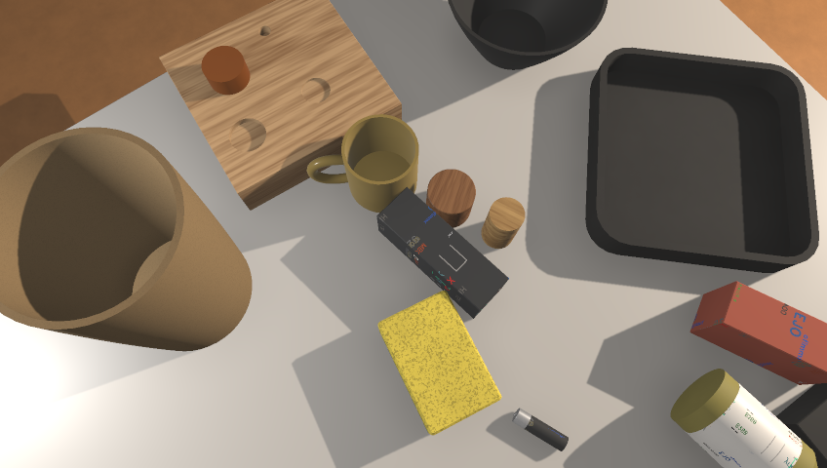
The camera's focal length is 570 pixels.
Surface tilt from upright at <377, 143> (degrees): 0 degrees
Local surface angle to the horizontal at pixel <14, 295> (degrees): 89 degrees
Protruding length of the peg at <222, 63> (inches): 0.9 inches
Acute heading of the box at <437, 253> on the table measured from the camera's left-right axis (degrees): 44 degrees
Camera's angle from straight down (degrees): 18 degrees
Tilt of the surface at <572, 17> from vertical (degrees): 27 degrees
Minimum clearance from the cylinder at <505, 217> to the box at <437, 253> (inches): 1.0 inches
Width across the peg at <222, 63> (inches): 1.6 inches
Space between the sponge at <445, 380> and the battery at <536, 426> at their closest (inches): 0.8 inches
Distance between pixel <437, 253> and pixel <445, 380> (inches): 4.5 inches
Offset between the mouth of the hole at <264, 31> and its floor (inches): 0.5 inches
